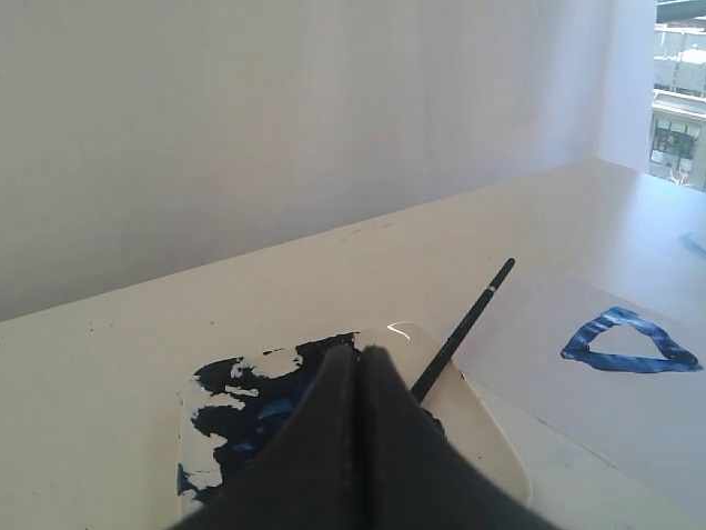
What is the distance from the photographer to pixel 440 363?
0.49 m

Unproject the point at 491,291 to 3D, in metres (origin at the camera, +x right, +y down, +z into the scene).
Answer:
(0.142, 0.027, 0.563)

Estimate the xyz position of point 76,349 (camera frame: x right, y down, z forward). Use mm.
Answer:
(-281, 85, 562)

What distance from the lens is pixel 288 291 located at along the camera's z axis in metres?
0.64

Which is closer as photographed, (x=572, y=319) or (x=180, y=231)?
(x=572, y=319)

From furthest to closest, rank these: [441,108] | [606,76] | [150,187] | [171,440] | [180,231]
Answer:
1. [606,76]
2. [441,108]
3. [180,231]
4. [150,187]
5. [171,440]

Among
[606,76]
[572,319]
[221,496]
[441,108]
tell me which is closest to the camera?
[221,496]

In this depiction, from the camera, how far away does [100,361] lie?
543 millimetres

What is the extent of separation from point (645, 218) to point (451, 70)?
34.4cm

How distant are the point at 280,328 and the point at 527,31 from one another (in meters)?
0.59

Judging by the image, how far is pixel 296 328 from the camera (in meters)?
0.58

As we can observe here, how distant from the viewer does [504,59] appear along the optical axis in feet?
2.70

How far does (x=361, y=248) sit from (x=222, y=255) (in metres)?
0.20

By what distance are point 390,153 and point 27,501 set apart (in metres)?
0.60

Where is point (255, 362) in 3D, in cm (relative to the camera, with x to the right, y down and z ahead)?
(-8.8, 8.9, 50.2)

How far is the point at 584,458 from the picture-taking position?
401 mm

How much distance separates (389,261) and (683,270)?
13.26 inches

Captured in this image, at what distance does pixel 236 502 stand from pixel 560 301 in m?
0.57

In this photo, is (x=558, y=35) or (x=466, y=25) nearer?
(x=466, y=25)

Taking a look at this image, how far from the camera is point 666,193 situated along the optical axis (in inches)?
33.48

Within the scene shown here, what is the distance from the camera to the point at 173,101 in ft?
2.09

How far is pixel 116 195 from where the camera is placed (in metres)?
0.66

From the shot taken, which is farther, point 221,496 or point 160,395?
point 160,395
